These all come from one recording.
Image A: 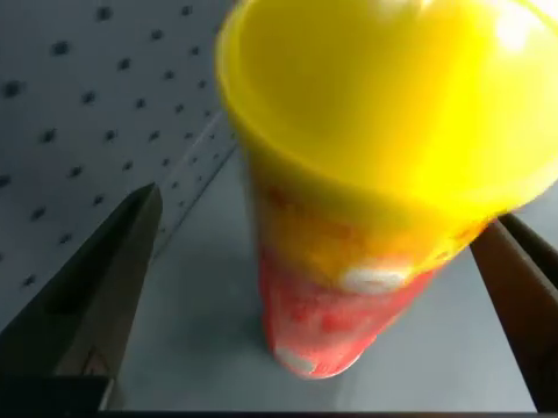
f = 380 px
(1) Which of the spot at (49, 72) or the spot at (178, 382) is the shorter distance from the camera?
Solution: the spot at (49, 72)
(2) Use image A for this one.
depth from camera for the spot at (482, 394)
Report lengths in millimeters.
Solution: 222 millimeters
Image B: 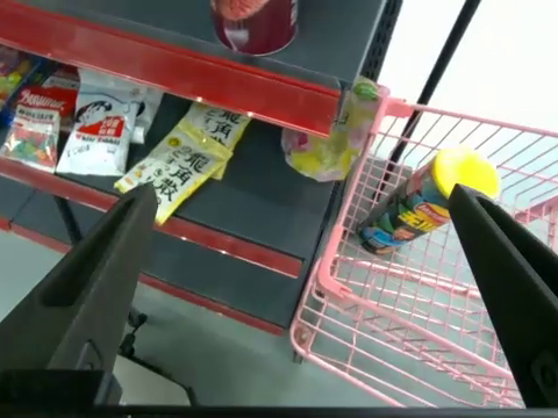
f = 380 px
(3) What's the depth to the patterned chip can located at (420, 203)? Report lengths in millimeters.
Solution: 430 millimeters
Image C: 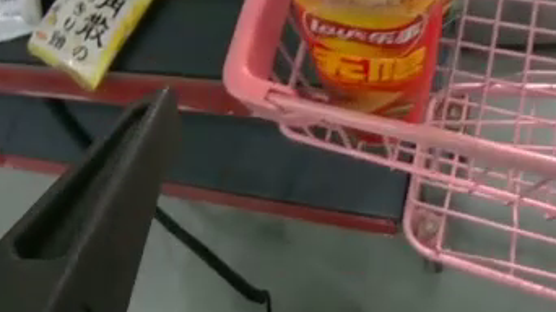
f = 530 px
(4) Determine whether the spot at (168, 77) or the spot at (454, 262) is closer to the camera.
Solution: the spot at (168, 77)
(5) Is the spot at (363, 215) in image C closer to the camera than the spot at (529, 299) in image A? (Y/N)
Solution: N
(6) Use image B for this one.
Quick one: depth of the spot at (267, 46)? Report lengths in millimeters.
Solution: 286 millimeters
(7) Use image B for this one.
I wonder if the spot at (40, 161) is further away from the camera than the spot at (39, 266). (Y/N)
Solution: N
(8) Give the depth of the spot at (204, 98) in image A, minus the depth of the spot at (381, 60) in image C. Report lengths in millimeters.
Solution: 35 millimeters
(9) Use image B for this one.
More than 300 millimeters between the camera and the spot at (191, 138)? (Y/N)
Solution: Y
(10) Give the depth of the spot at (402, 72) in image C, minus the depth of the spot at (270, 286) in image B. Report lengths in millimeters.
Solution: -791 millimeters
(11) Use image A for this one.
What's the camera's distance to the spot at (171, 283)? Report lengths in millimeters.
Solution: 263 millimeters
